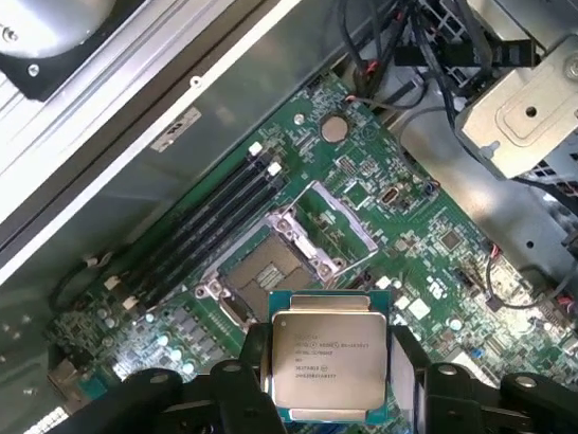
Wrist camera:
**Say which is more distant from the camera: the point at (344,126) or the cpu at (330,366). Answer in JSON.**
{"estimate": "point at (344,126)"}

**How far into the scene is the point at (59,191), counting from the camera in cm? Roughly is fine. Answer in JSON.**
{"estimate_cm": 17}

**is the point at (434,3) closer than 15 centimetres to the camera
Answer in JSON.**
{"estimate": false}

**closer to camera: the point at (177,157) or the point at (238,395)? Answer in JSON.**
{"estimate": "point at (238,395)"}

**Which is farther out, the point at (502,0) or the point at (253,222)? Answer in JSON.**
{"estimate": "point at (253,222)"}

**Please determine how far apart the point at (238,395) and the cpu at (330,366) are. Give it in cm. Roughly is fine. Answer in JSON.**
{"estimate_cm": 5}

